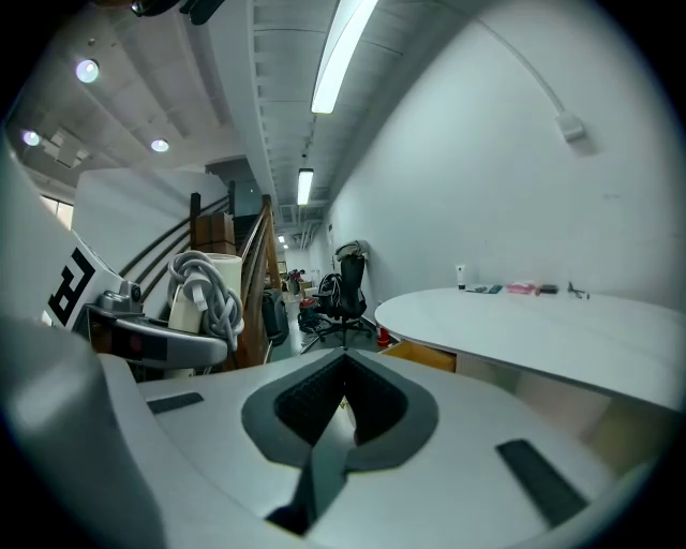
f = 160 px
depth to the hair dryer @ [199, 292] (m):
0.11
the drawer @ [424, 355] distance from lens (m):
0.50
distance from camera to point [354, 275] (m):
1.75
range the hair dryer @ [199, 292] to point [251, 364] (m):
0.86
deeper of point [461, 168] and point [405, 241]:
point [405, 241]
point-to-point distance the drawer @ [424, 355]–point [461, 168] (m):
0.89
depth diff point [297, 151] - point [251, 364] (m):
1.09
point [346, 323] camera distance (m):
2.01
